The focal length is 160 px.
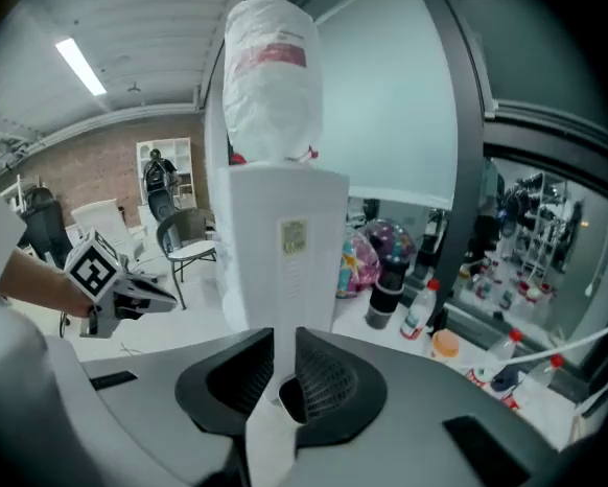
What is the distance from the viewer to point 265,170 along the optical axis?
0.807 feet

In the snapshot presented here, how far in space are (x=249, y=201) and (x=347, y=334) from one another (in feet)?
1.70

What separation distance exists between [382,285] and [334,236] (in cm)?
22.3

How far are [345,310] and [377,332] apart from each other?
14.5 centimetres

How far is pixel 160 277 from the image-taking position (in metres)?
1.31

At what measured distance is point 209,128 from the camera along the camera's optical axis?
1902 mm

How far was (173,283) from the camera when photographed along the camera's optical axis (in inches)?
49.65

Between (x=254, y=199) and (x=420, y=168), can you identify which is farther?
(x=420, y=168)

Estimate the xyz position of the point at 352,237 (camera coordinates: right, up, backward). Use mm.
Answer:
(177, 21, -568)

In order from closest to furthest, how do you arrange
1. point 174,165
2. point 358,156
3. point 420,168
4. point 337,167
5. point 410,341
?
1. point 410,341
2. point 420,168
3. point 358,156
4. point 337,167
5. point 174,165

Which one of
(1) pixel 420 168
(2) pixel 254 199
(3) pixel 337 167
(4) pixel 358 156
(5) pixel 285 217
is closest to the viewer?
(2) pixel 254 199

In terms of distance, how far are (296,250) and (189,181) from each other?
3.40 meters

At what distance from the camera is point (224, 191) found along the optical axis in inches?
9.45

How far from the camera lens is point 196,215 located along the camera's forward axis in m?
1.25

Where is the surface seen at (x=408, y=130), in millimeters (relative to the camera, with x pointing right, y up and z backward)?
(427, 453, -502)

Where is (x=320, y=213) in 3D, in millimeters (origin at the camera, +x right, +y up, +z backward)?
(35, 64, -338)

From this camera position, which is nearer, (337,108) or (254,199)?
(254,199)

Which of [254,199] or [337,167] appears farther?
[337,167]

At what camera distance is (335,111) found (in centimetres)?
74.4

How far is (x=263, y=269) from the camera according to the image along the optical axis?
0.30 metres

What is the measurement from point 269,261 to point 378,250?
719 mm

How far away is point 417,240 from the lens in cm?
79.2

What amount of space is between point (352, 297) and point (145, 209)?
130.75 inches
